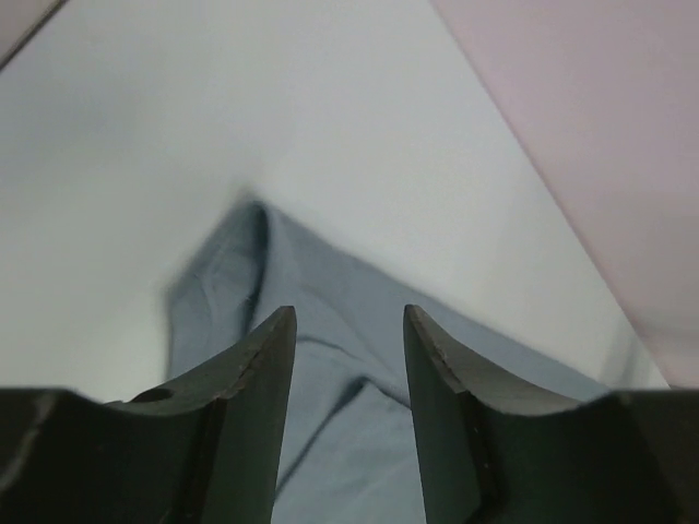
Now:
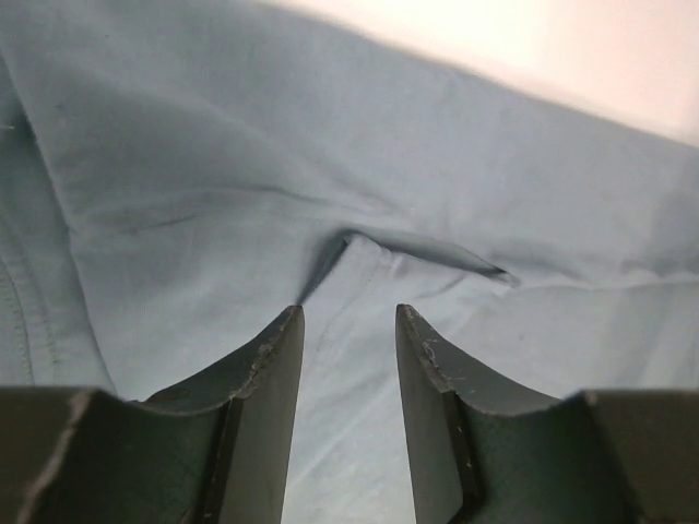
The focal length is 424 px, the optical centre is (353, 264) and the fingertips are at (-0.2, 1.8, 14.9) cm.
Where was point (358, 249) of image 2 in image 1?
[368, 390]
